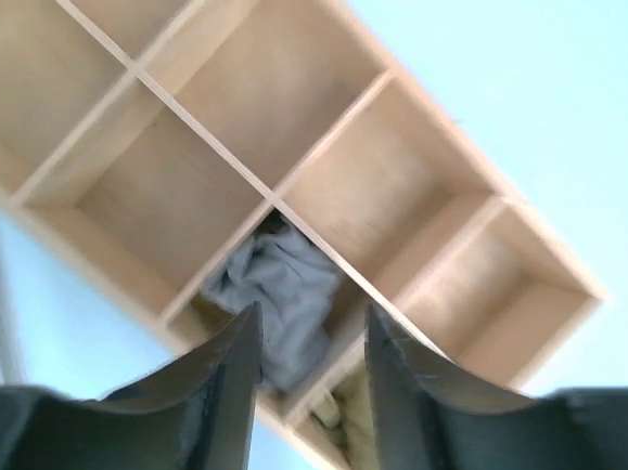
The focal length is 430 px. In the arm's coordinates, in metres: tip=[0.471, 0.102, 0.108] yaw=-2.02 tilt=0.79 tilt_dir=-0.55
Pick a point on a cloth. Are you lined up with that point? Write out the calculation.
Cloth: at (277, 270)
Spot straight below the gripper: (302, 289)
Gap right in the image ≈ -0.011 m
Gap up in the image ≈ 0.010 m
Image right, in the arm's axes = (cos(yaw), sin(yaw)) = (cos(-2.02), sin(-2.02)) = (-0.434, -0.901)
Image up, in the arm's axes = (-sin(yaw), cos(yaw)) = (0.901, -0.434)
Move = gap right * image right + gap up * image up = -0.011 * (-0.434, -0.901) + 0.010 * (0.901, -0.434) = (0.014, 0.006) m
New position = tip + move = (0.471, 0.102) + (0.014, 0.006) = (0.485, 0.108) m
Distance to move = sqrt(0.014^2 + 0.006^2) = 0.015 m
Lined up (within 0.02 m)? 0.015 < 0.02, so yes
